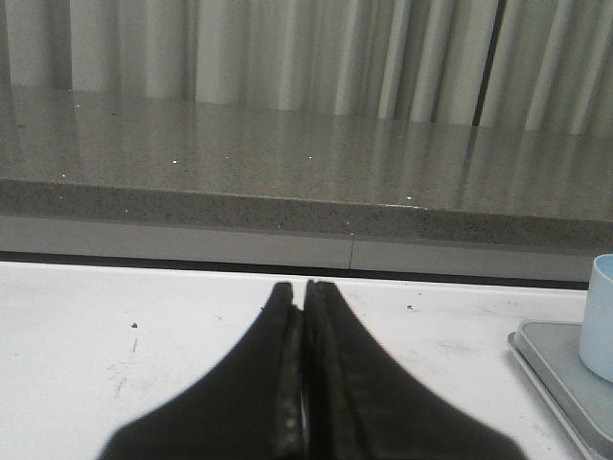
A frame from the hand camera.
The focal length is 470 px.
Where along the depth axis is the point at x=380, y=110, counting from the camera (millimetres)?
1003 millimeters
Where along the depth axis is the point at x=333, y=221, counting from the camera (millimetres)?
536 millimeters
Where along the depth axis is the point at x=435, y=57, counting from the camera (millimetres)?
982 millimeters
